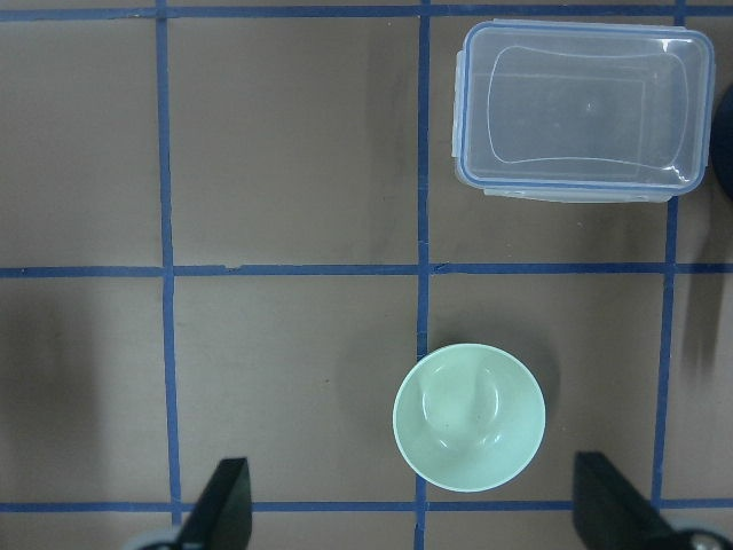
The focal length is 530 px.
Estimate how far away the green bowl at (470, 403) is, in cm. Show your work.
True size ≈ 13.5 cm
Opposite edges: (393, 418), (544, 418)
Apparent size = 544 − 393 = 151 px
Depth = focal length × true size / apparent size = 530 × 13.5 / 151 = 47.4 cm
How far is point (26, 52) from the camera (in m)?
0.496
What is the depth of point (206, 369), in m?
0.524
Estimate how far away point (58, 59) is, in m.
0.496
